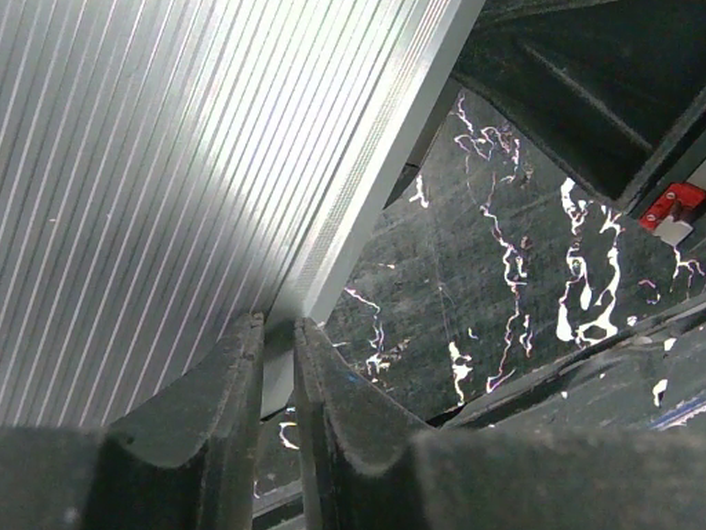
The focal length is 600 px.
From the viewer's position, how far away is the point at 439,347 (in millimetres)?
312

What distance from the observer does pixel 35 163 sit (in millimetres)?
111

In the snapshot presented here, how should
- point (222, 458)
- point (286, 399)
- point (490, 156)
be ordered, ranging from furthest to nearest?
point (490, 156) > point (286, 399) > point (222, 458)

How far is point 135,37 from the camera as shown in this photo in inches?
4.28

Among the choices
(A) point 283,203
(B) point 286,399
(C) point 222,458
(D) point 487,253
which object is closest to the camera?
(C) point 222,458

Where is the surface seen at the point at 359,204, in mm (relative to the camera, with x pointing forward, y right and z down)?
(141, 1, -14)

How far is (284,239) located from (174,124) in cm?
3.6

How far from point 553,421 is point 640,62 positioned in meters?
0.277

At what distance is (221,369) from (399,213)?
17.7cm

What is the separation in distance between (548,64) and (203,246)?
0.102 metres

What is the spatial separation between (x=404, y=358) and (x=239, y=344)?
0.654 feet

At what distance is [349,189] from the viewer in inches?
5.45

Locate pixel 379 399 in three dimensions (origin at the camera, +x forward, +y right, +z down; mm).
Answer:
(92, 4, 20)

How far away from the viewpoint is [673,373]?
399 millimetres

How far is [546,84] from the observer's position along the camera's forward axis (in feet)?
0.547

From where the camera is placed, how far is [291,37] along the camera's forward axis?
4.70 inches

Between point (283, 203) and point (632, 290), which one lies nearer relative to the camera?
point (283, 203)

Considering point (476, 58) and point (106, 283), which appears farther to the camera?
point (476, 58)

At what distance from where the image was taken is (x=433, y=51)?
0.433 feet

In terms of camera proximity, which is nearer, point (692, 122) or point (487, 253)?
point (692, 122)

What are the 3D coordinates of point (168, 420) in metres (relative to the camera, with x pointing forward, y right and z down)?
(0.078, -0.025, 0.021)

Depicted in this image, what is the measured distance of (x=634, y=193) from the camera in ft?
0.538

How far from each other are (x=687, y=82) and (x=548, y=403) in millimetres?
261
